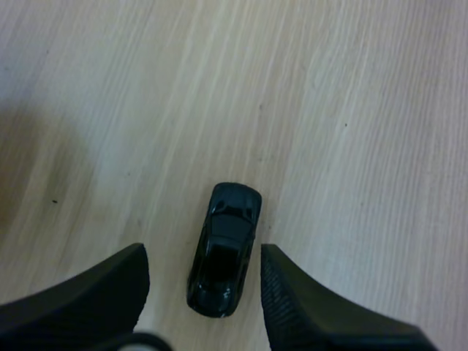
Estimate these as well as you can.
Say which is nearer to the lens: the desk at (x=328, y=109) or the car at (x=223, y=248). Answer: the car
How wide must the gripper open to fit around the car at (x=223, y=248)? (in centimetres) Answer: around 2.6 cm
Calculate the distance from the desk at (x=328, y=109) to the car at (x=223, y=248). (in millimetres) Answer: around 105 mm
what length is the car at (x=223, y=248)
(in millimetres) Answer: around 68 mm
